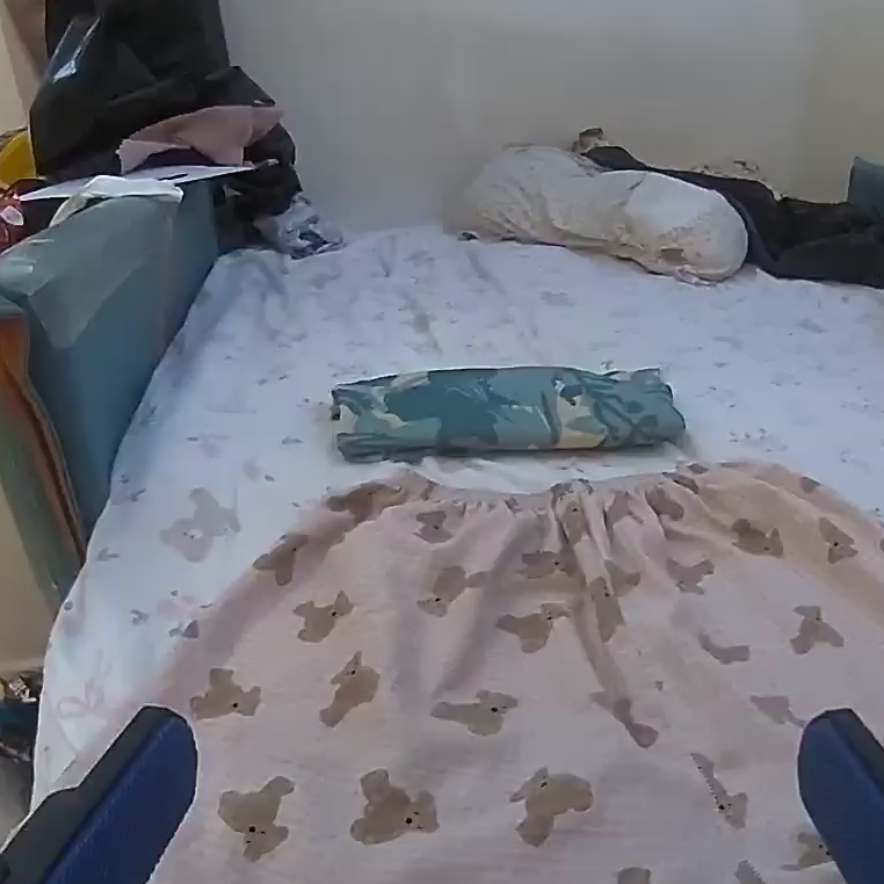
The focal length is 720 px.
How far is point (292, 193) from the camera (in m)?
1.276
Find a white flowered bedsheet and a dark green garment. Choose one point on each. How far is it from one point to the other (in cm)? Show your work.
White flowered bedsheet: pixel (777, 369), depth ≈ 81.4 cm
Dark green garment: pixel (404, 415), depth ≈ 61.4 cm
Offset in the image plane ≈ 43.3 cm
Depth offset = 81.4 - 61.4 = 20.0 cm
Straight-line distance = sqrt(offset in the image plane^2 + depth offset^2) = sqrt(43.3^2 + 20.0^2) = 47.7 cm
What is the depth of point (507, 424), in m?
0.614
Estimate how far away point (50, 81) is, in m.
0.741
